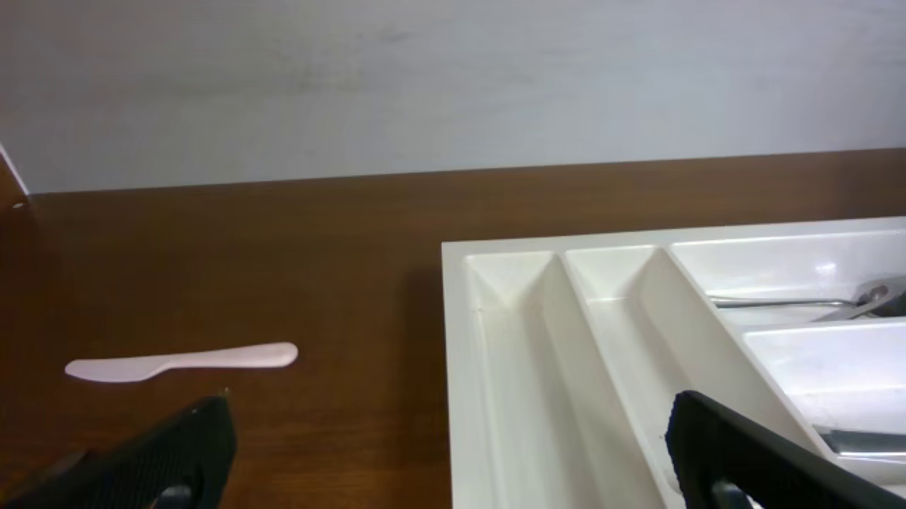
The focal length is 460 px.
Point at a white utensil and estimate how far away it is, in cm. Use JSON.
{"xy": [275, 354], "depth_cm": 34.1}
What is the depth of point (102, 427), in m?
0.297
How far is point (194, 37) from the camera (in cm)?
52.4
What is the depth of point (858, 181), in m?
0.545
